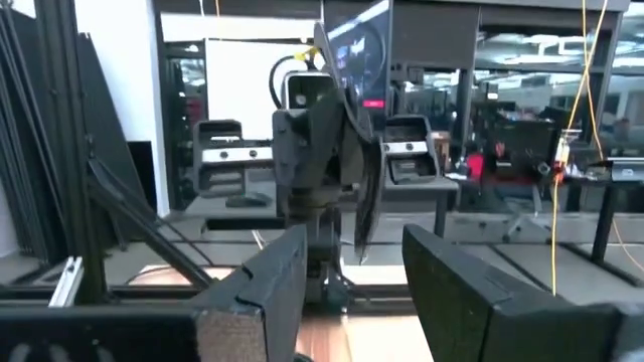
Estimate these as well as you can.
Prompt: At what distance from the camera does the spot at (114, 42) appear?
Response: Depth: 2.888 meters.

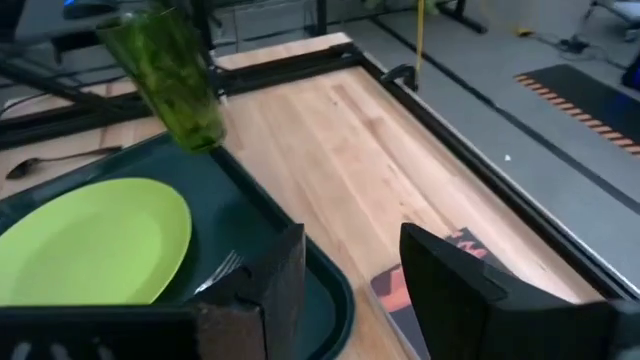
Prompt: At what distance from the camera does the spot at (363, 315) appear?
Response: Depth: 0.350 meters.

